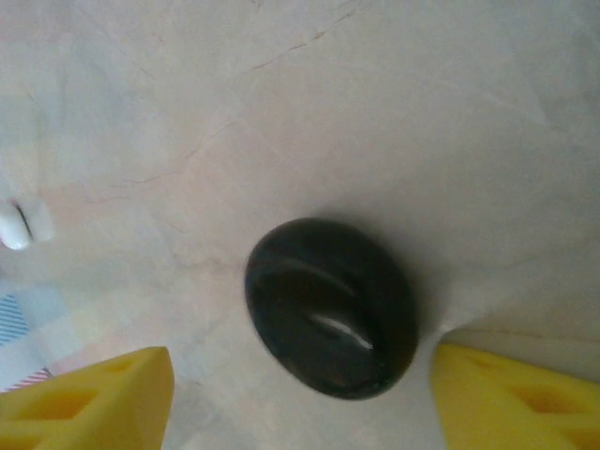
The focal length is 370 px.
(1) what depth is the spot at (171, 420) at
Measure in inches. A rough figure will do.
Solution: Estimated at 11 in.
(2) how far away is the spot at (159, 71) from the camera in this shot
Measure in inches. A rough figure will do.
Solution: 5 in, roughly.
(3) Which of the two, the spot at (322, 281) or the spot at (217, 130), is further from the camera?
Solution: I think the spot at (217, 130).
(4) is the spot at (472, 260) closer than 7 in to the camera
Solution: yes
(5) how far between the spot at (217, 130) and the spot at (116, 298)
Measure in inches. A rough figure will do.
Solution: 7 in
